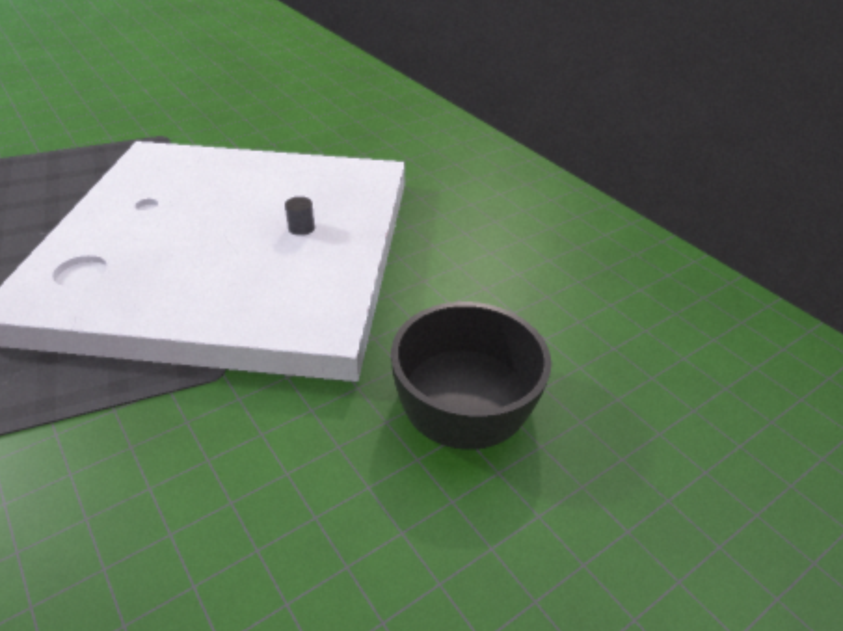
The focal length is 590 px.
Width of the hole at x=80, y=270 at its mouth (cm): 2.8
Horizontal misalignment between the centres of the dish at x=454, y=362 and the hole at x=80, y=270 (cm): 22.2
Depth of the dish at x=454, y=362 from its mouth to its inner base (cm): 2.7
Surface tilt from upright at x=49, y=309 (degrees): 90
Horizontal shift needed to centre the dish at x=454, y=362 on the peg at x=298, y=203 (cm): 15.1
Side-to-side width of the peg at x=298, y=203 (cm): 1.6
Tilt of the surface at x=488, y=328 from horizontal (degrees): 82
